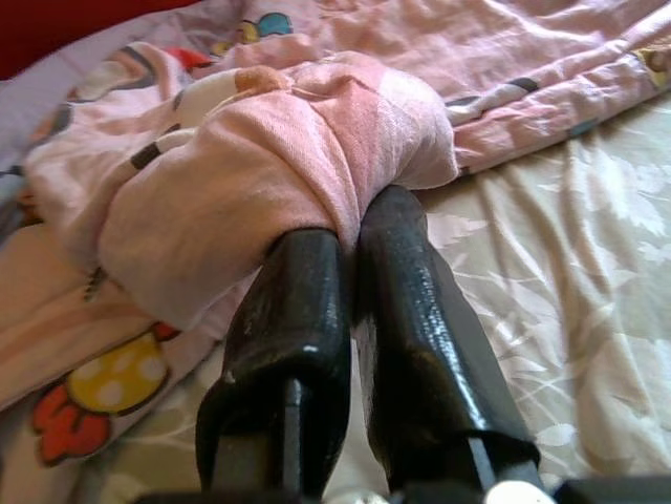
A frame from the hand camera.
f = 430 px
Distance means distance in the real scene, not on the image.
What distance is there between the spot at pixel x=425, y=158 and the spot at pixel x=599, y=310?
It comes to 235 mm.

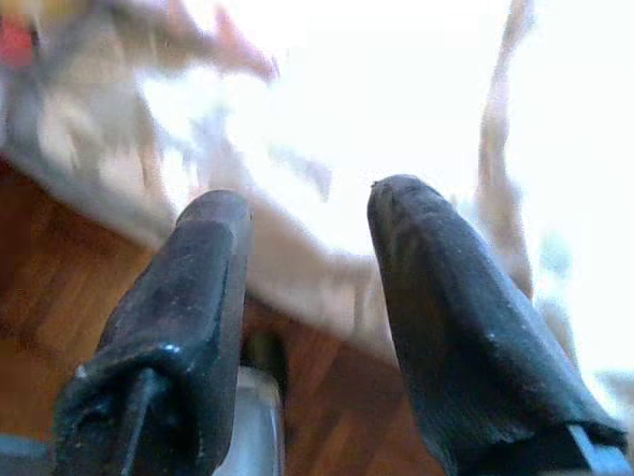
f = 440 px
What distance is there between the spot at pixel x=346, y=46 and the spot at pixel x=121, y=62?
It comes to 134 mm.

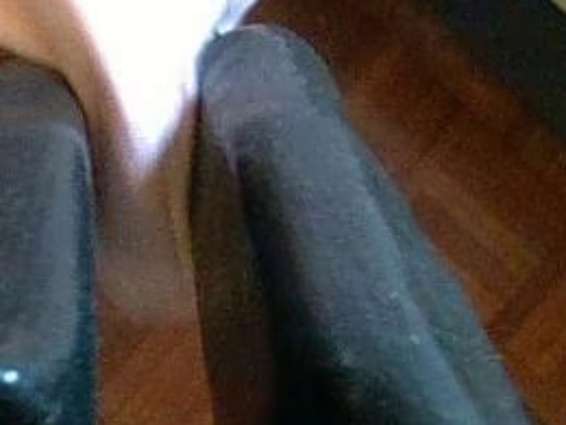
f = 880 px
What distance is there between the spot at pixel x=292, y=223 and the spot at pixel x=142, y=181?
It comes to 22 mm.

